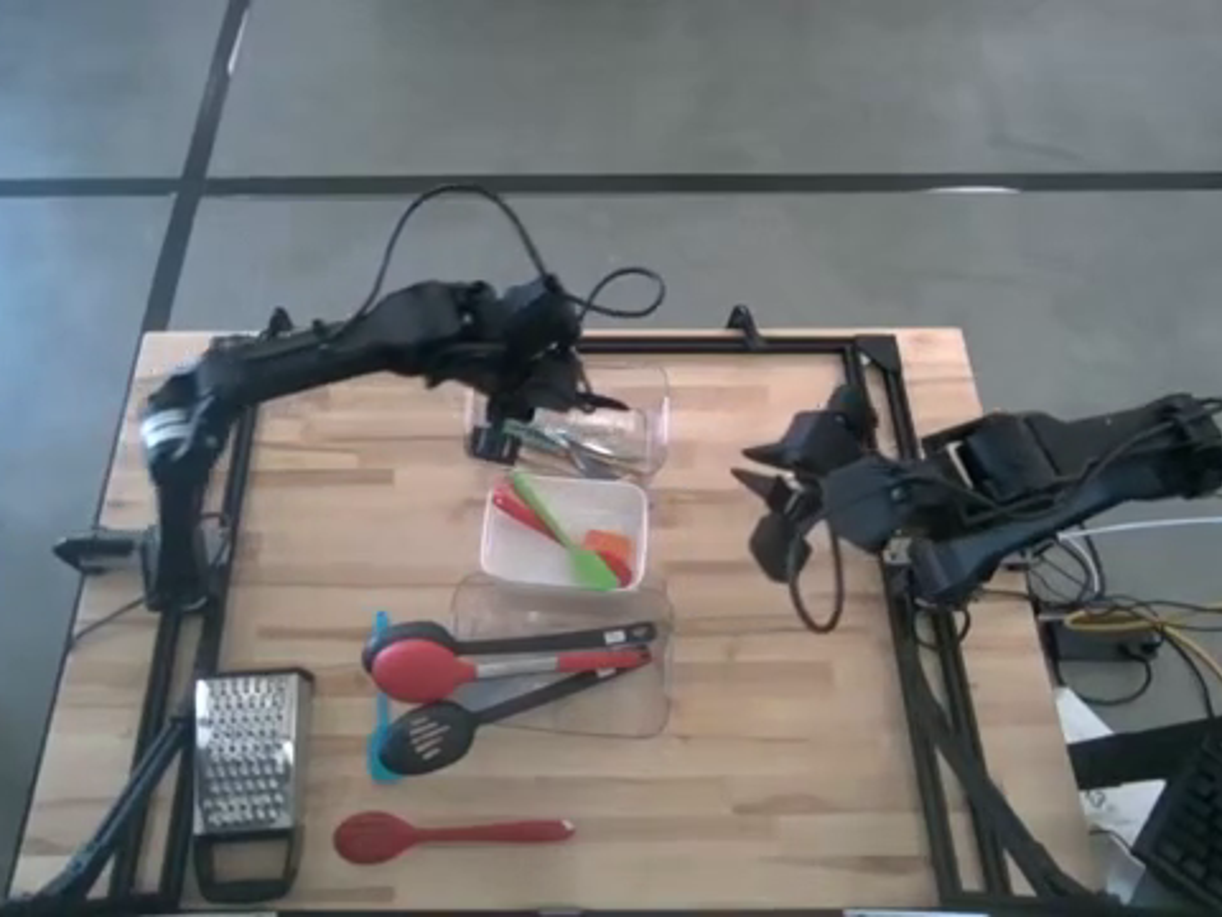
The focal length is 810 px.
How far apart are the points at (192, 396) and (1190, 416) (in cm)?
84.8
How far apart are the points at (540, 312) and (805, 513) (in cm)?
29.4
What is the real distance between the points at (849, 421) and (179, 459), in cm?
58.5
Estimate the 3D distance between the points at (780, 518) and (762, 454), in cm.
10.0
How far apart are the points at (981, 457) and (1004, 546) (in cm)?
30.9
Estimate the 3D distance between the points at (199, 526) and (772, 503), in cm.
63.2
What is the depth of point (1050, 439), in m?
0.601
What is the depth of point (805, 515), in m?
0.709
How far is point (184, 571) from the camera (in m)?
0.903
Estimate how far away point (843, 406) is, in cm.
72.3
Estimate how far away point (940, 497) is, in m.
0.603
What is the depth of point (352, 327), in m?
0.697
